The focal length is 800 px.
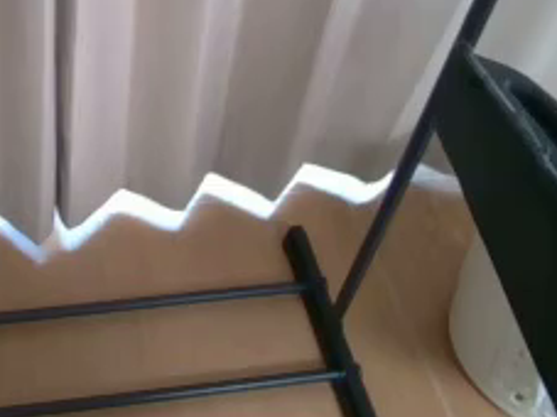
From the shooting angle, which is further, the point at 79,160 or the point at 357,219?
the point at 357,219

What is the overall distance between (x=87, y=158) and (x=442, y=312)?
68.4 centimetres

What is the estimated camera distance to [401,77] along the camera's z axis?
143.2 centimetres

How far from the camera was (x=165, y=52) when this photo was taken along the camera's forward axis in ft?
3.927

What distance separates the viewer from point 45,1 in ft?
3.264

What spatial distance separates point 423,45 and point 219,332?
0.582 meters

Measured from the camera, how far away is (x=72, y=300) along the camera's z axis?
4.561 ft

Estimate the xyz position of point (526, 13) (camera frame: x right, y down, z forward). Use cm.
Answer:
(38.5, -31.6, 138.9)

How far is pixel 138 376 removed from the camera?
52.61 inches

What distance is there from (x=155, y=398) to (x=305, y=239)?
0.415m

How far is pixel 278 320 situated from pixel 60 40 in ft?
2.109

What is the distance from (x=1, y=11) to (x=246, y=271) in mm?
689

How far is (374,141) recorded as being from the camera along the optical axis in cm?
155.2

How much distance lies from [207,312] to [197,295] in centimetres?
3.4

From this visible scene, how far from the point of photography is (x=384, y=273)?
5.134ft

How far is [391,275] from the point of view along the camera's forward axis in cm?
156.9

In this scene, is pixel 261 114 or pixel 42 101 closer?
pixel 42 101

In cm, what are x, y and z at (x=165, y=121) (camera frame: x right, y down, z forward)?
(-18.2, -14.2, 130.8)

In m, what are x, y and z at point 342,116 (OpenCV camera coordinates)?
(0.108, -0.168, 1.508)

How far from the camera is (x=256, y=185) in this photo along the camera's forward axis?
1.548 m

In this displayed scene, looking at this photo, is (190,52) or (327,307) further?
(327,307)
